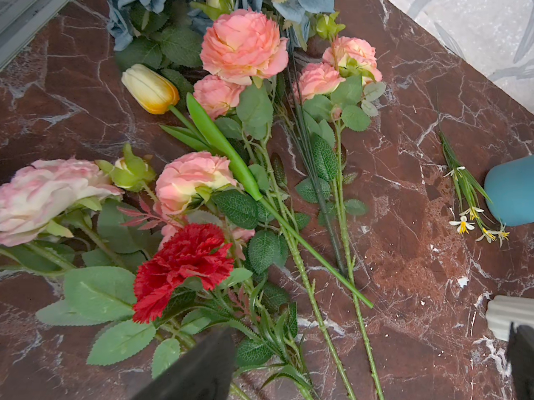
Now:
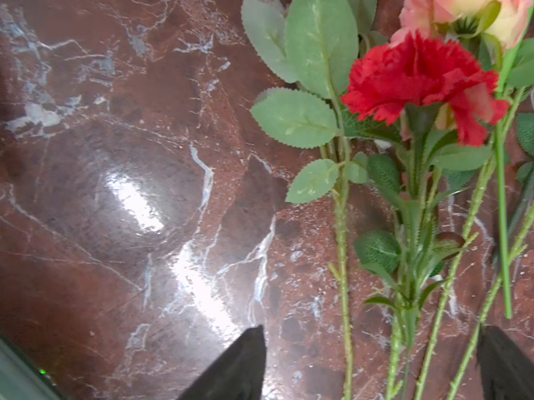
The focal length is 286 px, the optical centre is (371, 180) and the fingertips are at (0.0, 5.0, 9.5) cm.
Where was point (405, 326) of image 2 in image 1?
[298, 378]
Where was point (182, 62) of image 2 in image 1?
[25, 365]
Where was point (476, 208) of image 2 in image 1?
[301, 267]
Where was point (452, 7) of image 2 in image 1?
[180, 201]
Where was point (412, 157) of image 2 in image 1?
[216, 296]
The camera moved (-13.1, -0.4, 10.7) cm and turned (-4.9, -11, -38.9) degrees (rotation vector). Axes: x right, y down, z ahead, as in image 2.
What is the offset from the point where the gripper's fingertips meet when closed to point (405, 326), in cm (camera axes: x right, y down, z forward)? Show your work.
Match in image 1: (298, 378)
Lens distortion: small
With the camera's turn undone = (298, 378) rotated by (4.9, 11, 38.9) degrees = (264, 272)
Shift in x = 264 - 405 = -141 px
Pixels from centre = 264 - 371 = -107 px
Depth = (focal length × move right - pixels from centre × move ahead) / shift = (286 × (-13.1) - (-107) × 10.7) / (-141) = (-3746.6 - (-1144.9)) / (-141) = -2601.7 / (-141) = 18.5 cm
Right of the camera ≈ 2.3 cm
Down from the camera ≈ 8.9 cm
Offset = (right, down, depth) - fingertips = (2.3, 8.9, 18.5) - (0.0, 5.0, 9.5) = (2.3, 3.9, 9.0) cm
Between the fingers? no
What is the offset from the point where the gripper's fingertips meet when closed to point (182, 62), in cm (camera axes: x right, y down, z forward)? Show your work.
Match in image 1: (25, 365)
Lens distortion: small
With the camera's turn undone = (25, 365) rotated by (4.9, 11, 38.9) degrees = (116, 116)
Shift in x = 116 - 182 = -66 px
Pixels from centre = 116 - 371 = -255 px
Depth = (focal length × move right - pixels from centre × move ahead) / shift = (286 × (-13.1) - (-255) × 10.7) / (-66) = (-3746.6 - (-2728.5)) / (-66) = -1018.1 / (-66) = 15.4 cm
Right of the camera ≈ -10.1 cm
Down from the camera ≈ -6.0 cm
Offset = (right, down, depth) - fingertips = (-10.1, -6.0, 15.4) - (0.0, 5.0, 9.5) = (-10.1, -11.0, 5.9) cm
Between the fingers? no
